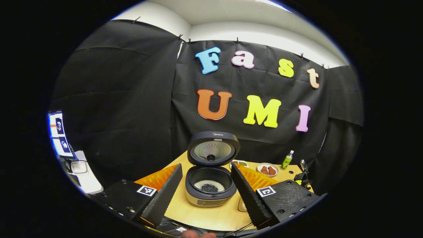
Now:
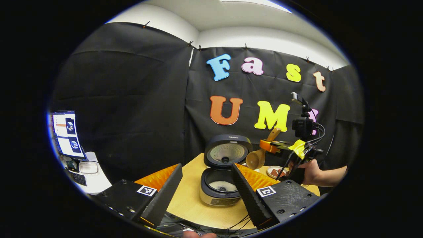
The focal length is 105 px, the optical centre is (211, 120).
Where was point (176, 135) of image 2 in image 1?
[163, 131]
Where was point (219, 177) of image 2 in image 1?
[205, 176]
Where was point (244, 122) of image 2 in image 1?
[232, 117]
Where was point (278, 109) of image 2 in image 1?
[269, 104]
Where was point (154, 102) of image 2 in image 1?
[139, 97]
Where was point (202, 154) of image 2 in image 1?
[186, 151]
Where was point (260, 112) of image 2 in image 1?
[249, 107]
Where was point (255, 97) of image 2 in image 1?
[244, 91]
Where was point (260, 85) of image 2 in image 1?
[250, 79]
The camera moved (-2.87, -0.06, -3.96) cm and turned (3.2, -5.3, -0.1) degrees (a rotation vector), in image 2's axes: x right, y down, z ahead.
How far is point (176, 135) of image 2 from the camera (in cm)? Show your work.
Match in image 1: (163, 131)
Lens distortion: small
With the camera's turn undone = (163, 131) rotated by (-3.2, 5.3, 0.1) degrees = (174, 136)
Parallax in x = 174 − 176 = -2 px, too small to triangulate
Estimated depth ≈ 101.2 cm
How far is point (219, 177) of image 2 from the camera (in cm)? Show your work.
Match in image 1: (205, 176)
Lens distortion: too large to triangulate
Estimated depth ≈ 51.4 cm
